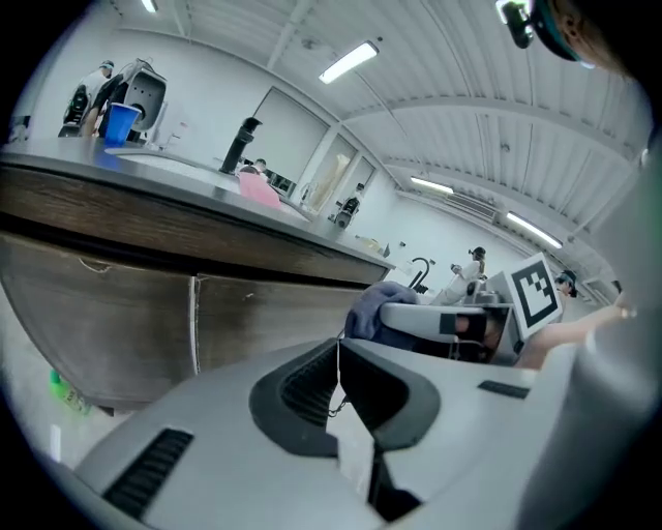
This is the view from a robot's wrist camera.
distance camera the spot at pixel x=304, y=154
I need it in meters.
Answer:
The spot at pixel x=304, y=154 sits about 3.135 meters away.
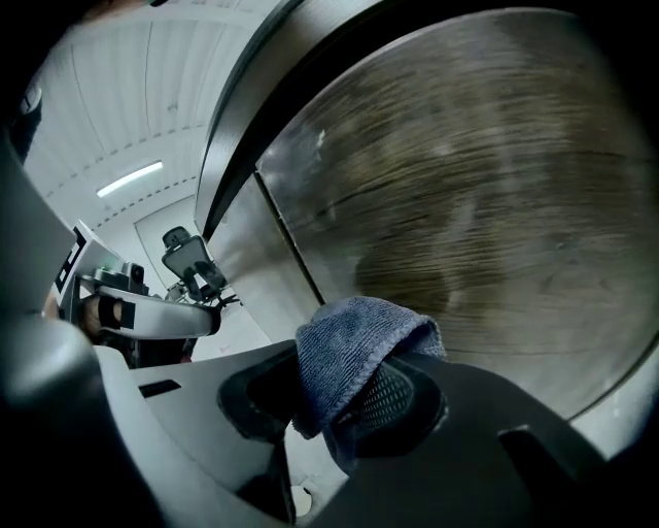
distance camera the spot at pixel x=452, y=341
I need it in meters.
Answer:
The spot at pixel x=452, y=341 sits about 0.094 meters away.
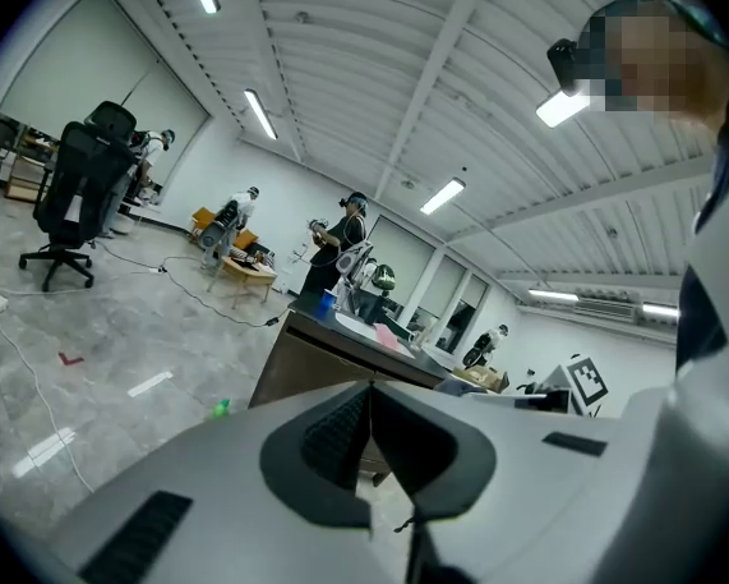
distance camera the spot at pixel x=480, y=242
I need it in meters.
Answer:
The spot at pixel x=480, y=242 sits about 3.615 meters away.
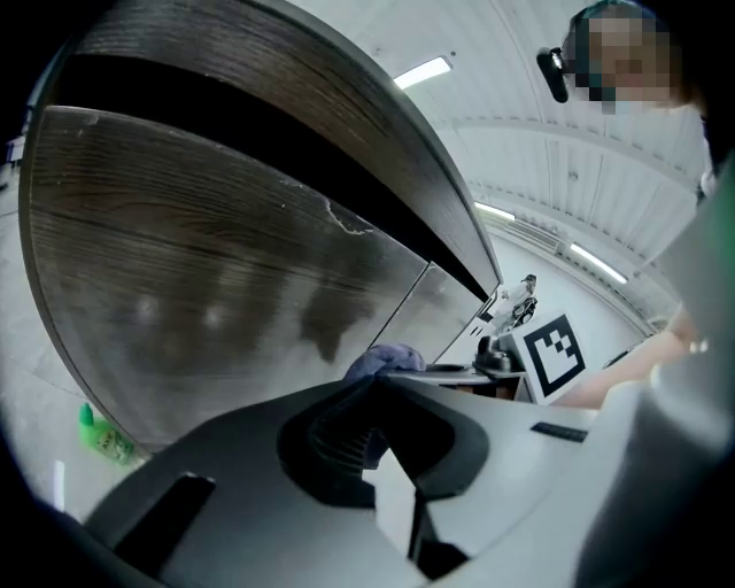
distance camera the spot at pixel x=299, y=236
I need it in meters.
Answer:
The spot at pixel x=299, y=236 sits about 0.111 meters away.
